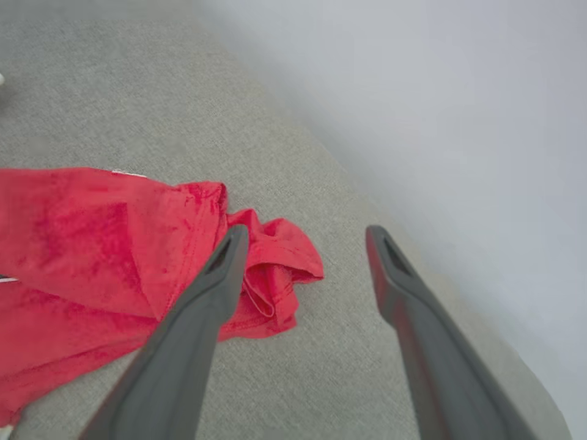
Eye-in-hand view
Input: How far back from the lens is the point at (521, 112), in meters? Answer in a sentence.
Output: The point at (521, 112) is at a depth of 0.306 meters.
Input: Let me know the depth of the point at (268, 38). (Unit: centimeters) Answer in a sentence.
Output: From the viewpoint of this photo, the point at (268, 38) is 47.2 centimeters away.
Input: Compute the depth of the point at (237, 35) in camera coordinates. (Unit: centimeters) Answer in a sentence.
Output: The point at (237, 35) has a depth from the camera of 51.0 centimeters.
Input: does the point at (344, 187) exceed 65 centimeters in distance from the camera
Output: no
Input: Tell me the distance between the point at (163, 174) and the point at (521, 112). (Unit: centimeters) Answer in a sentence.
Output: distance from the point at (163, 174) to the point at (521, 112) is roughly 36.7 centimeters
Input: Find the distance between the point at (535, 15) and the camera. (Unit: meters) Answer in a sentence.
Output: In camera coordinates, the point at (535, 15) has a depth of 0.256 meters.
